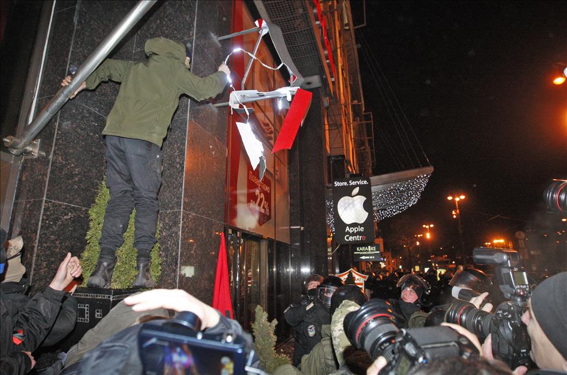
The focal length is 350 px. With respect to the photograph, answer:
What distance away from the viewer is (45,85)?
3.77 m

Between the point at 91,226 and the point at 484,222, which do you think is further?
the point at 484,222

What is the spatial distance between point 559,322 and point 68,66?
4.57 meters

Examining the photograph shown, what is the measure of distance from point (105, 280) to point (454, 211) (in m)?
37.6

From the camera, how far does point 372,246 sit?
51.8 feet

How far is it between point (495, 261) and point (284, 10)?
7.89 m

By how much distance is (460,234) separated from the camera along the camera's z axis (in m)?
23.0

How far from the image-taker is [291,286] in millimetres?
9688

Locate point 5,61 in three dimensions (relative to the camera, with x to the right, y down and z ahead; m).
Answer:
(-3.06, -1.39, 3.81)

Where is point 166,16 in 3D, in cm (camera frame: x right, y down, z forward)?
(-170, -247, 499)

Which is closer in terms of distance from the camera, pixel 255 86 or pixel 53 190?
pixel 53 190

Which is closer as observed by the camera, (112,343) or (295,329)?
(112,343)

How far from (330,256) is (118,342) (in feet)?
37.9

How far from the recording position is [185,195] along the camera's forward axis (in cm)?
428

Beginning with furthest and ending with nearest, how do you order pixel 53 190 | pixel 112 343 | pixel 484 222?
pixel 484 222, pixel 53 190, pixel 112 343

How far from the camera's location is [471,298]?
10.4 feet

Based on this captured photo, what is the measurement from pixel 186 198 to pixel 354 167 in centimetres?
2133

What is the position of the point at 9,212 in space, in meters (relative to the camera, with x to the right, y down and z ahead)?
(-2.74, 0.25, 3.45)

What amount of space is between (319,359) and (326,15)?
13.8 metres

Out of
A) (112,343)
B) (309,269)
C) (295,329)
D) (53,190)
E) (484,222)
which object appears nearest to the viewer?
(112,343)

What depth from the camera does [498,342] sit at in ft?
7.02

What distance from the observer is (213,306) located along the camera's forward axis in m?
4.40

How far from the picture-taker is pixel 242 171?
712 centimetres
